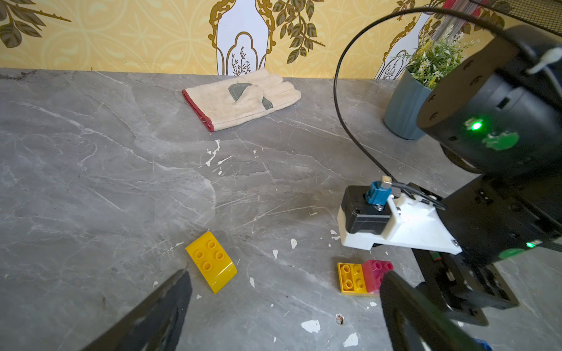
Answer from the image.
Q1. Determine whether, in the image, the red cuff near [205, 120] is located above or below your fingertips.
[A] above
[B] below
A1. A

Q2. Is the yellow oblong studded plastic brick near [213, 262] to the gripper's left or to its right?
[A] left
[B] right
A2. A

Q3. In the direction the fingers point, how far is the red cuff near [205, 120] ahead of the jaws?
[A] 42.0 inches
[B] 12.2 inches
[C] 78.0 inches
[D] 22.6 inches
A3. B

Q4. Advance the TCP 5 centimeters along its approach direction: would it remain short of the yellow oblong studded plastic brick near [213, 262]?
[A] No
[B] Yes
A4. B

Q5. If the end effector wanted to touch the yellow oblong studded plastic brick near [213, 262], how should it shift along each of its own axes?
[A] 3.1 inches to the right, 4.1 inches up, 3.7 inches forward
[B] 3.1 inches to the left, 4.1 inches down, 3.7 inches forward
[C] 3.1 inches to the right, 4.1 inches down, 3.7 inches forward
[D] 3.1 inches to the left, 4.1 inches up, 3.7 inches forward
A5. B

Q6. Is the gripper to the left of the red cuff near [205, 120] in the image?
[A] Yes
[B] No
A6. B

